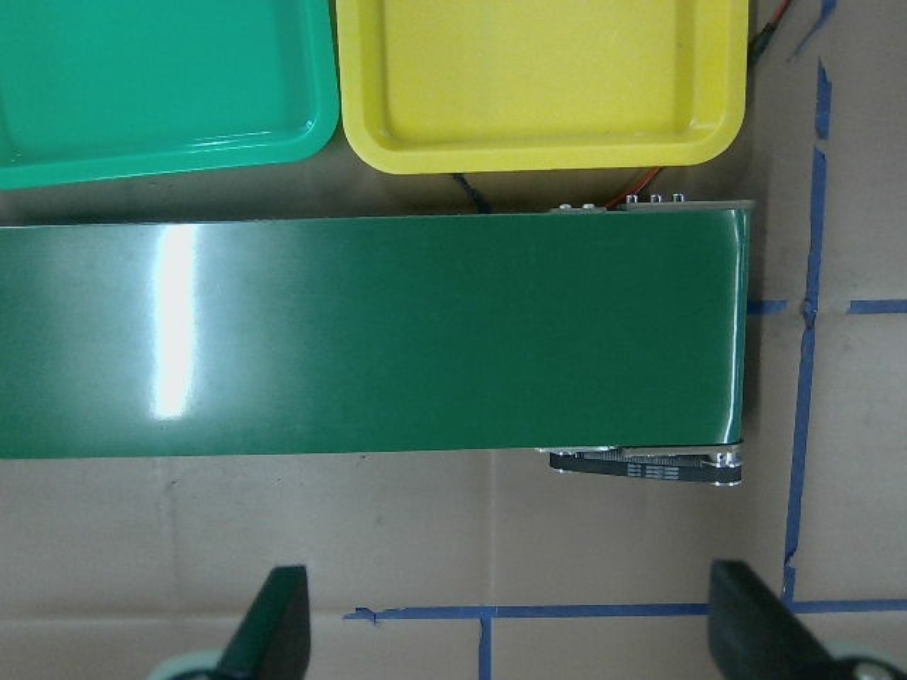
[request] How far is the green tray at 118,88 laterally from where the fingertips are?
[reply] left 9.7 inches
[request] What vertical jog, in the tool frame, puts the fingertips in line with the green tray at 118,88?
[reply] up 8.0 inches
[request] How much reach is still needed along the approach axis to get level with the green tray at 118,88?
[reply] 12.3 inches
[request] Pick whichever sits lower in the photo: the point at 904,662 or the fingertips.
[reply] the point at 904,662
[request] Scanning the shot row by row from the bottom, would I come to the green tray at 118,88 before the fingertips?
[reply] no
